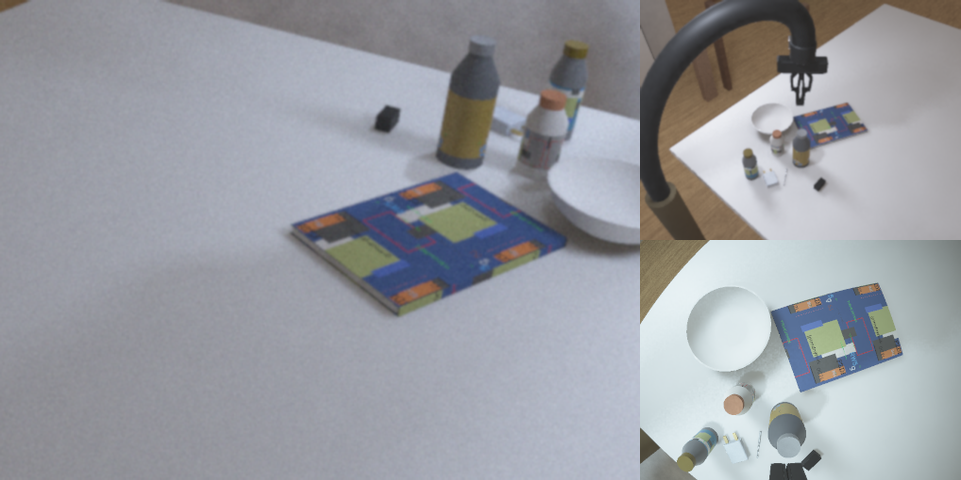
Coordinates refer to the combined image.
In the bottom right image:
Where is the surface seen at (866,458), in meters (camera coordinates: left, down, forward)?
(-0.158, 0.219, 0.398)

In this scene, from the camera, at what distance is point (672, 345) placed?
35.1 centimetres

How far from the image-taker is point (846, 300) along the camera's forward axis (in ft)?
1.254

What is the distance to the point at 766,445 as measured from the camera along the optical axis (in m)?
0.372

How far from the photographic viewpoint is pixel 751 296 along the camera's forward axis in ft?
1.110

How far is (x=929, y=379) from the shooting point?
41.8cm

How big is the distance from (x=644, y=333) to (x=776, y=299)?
302 millimetres

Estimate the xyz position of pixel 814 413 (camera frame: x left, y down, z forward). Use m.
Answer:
(-0.030, 0.106, 0.384)

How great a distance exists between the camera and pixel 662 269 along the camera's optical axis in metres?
1.060

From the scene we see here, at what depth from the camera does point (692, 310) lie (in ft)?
1.041

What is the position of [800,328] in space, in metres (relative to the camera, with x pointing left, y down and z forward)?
(0.000, -0.059, 0.371)

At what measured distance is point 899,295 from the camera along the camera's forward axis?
1.342 ft

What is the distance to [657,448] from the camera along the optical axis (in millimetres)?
441
